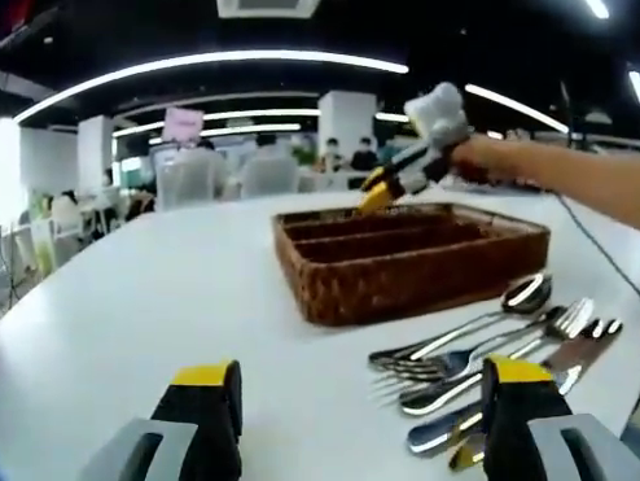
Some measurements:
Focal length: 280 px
| depth reading for pixel <327, 296> (inches) | 8 |
| depth reading for pixel <294, 354> (inches) | 7 |
| depth reading for pixel <196, 219> (inches) | 28 |
| depth reading for pixel <393, 136> (inches) | 143 |
| depth reading for pixel <327, 75> (inches) | 137 |
| depth reading for pixel <236, 319> (inches) | 9 |
